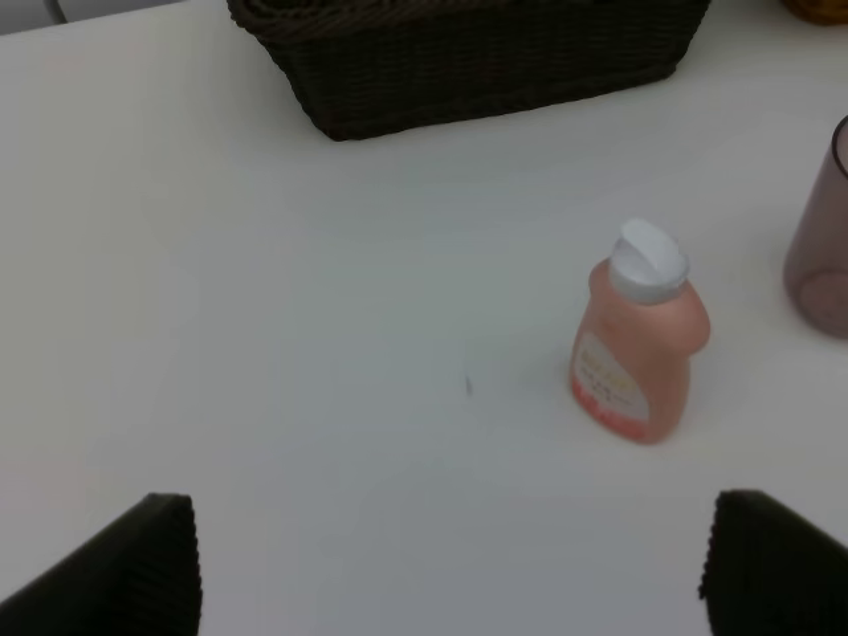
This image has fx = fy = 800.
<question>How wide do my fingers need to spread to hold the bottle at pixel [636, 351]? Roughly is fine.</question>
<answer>Roughly 2 inches.</answer>
